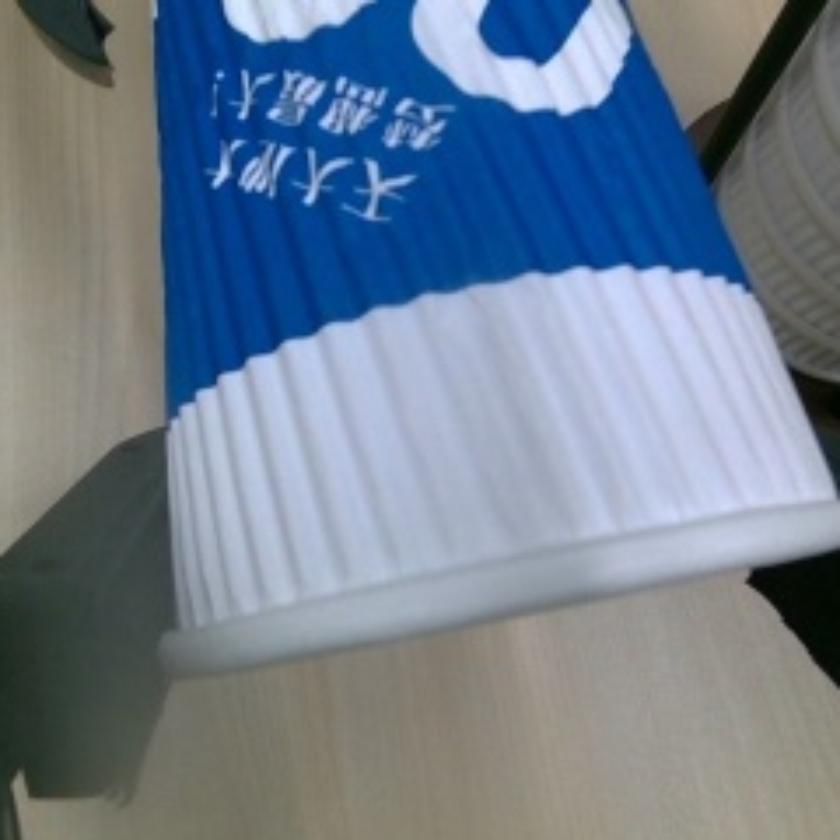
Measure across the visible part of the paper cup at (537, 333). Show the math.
Real size: about 5.0 cm
Edges: (169, 337), (768, 331)
Size in the image = sqrt((768 - 169)^2 + (337 - 331)^2) = 599 px
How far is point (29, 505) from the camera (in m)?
0.191
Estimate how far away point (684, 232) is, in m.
0.061
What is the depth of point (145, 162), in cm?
21.7
